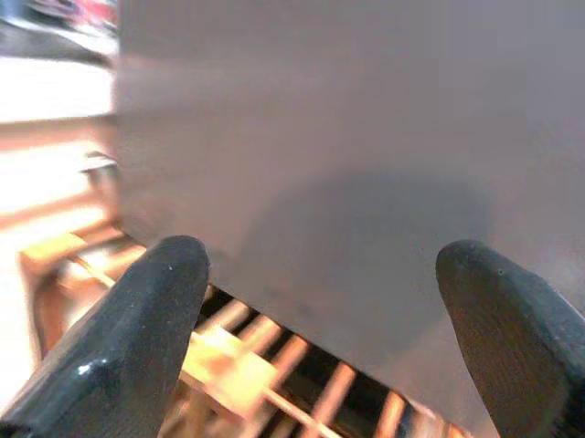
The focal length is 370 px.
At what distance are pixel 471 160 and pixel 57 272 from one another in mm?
370

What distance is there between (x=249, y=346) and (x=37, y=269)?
0.216 metres

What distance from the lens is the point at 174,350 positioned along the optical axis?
7.5 centimetres

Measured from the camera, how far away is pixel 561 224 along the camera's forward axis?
0.195m

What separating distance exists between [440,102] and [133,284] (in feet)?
0.615

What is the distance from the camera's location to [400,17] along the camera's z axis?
0.198 metres

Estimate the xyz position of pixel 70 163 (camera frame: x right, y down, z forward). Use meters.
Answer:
(-0.215, -0.053, 0.356)

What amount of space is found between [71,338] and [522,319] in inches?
3.04

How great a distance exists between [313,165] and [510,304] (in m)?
0.192

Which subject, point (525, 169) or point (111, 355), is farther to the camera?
point (525, 169)

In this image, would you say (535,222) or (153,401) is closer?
(153,401)

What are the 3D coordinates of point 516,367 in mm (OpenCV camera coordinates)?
(41, 27, 68)

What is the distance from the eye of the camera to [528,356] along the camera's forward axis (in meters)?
0.065

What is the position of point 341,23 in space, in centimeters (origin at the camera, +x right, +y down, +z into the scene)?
(2.6, -11.3, 21.3)

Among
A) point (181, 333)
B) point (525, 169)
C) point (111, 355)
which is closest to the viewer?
point (111, 355)

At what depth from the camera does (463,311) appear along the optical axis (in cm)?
8.8

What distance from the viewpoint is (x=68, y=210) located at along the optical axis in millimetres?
373

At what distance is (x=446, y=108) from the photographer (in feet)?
0.663

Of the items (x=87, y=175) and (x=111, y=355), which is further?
(x=87, y=175)

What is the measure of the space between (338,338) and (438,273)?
0.692 feet

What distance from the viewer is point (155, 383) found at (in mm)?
68

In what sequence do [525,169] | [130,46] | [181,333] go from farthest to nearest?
1. [130,46]
2. [525,169]
3. [181,333]

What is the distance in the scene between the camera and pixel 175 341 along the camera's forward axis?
76 mm
